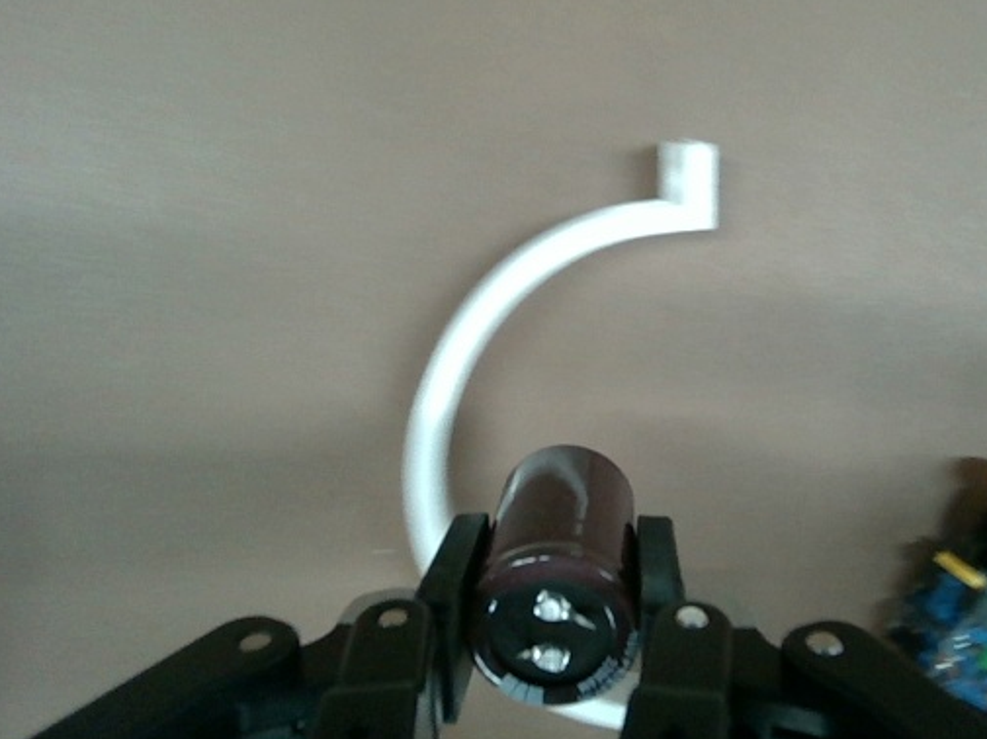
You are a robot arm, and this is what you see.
> Work out how far the white curved strip located at (686, 206) is from the capacitor located at (556, 605). Roughly is fine.
Approximately 13 cm
> Can the hand, opened 4.6 cm, get around the capacitor located at (556, 605)?
Yes
> Please compare the white curved strip and the capacitor located at (556, 605) and say which is nearer to the camera.
The capacitor
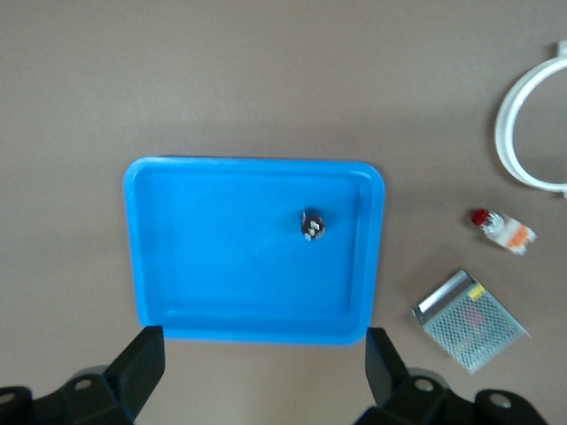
> Can the hand, opened 20 cm, get around the blue tray?
No
